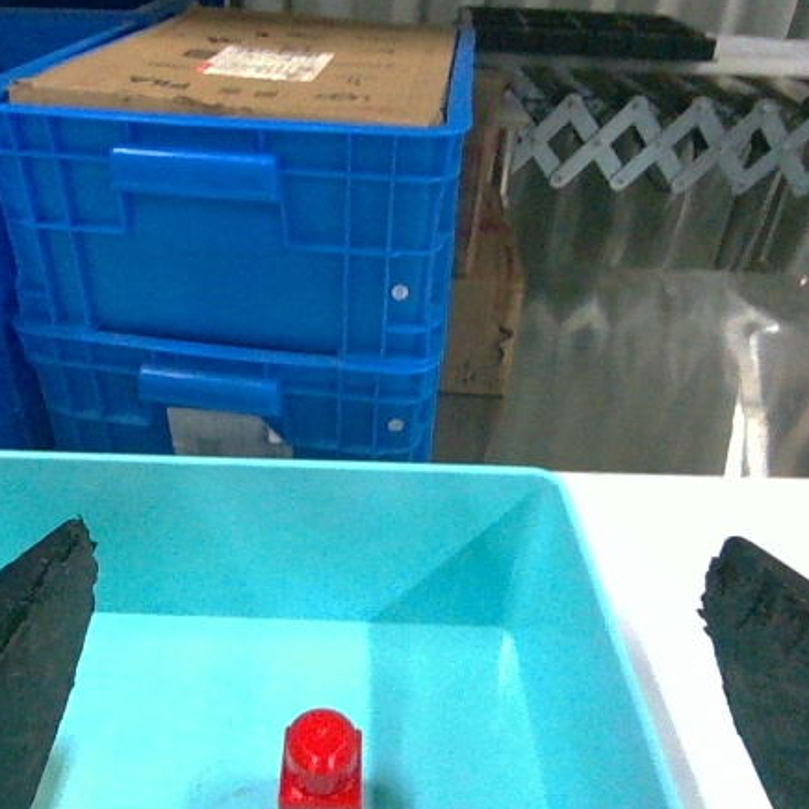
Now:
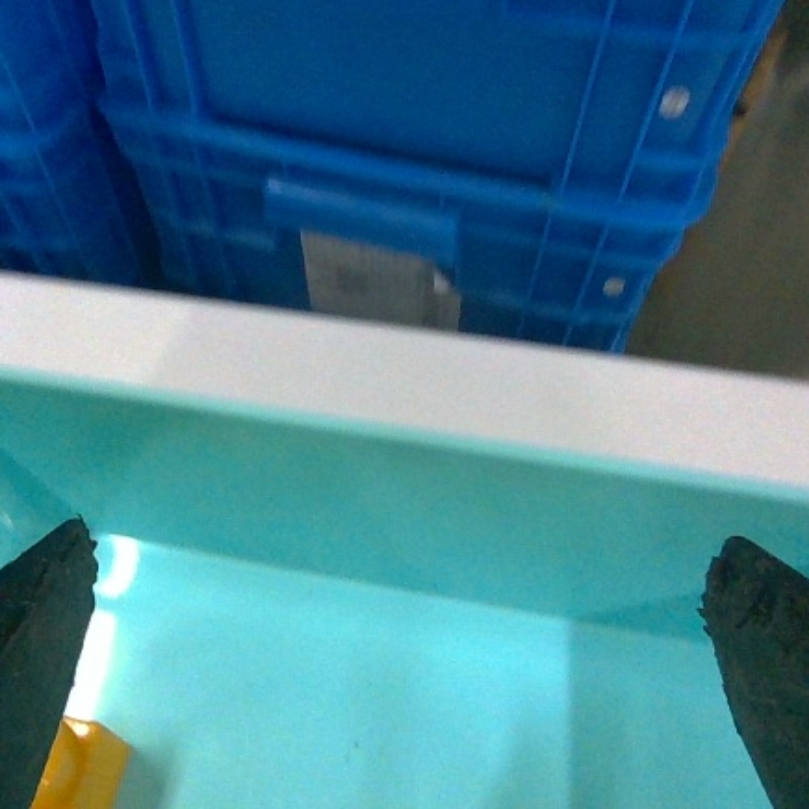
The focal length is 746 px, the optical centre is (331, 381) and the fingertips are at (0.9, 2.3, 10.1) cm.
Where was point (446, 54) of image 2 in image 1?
[255, 272]
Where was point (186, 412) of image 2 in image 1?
[101, 477]
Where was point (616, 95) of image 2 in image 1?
[363, 291]
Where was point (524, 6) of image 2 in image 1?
[298, 240]
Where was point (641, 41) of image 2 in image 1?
[369, 257]
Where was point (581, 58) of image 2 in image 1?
[337, 269]
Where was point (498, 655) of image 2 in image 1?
[317, 653]
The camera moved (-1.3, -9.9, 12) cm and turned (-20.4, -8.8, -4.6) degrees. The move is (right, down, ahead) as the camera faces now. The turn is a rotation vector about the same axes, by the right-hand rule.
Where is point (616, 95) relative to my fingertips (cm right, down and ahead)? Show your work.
Match in image 1: (363, 291)
Lens distortion: small
Corrected for the turn = (363, 291) rotated by (20.4, 8.8, 4.6) degrees = (511, -1)
Parallax in x = 511 - 616 = -105 px
Pixels from centre = 511 - 331 = 180 px
Depth = (focal length * move right - pixels from centre * move ahead) / parallax = (746 * (-1.3) - 180 * 12) / (-105) = (-969.8 - 2160) / (-105) = -3129.8 / (-105) = 29.8 cm
Right of the camera ≈ 11.5 cm
Down from the camera ≈ -11.6 cm
Offset = (right, down, depth) - fingertips = (11.5, -11.6, 29.8) - (0.9, 2.3, 10.1) = (10.6, -13.9, 19.7) cm
Between the fingers? no
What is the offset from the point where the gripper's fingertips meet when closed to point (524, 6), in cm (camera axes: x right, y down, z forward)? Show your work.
Match in image 1: (298, 240)
Lens distortion: small
Corrected for the turn = (298, 240) rotated by (20.4, 8.8, 4.6) degrees = (443, -69)
Parallax in x = 443 - 524 = -81 px
Pixels from centre = 443 - 331 = 112 px
Depth = (focal length * move right - pixels from centre * move ahead) / parallax = (746 * (-1.3) - 112 * 12) / (-81) = (-969.8 - 1344) / (-81) = -2313.8 / (-81) = 28.6 cm
Right of the camera ≈ 7.4 cm
Down from the camera ≈ -14.6 cm
Offset = (right, down, depth) - fingertips = (7.4, -14.6, 28.6) - (0.9, 2.3, 10.1) = (6.5, -16.9, 18.5) cm
Between the fingers? no
